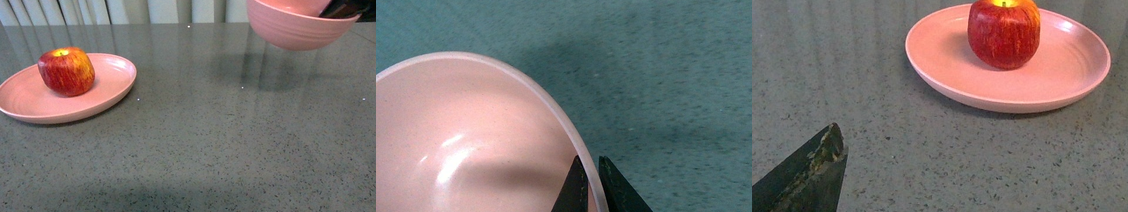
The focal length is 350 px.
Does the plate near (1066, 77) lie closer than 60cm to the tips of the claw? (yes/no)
Yes
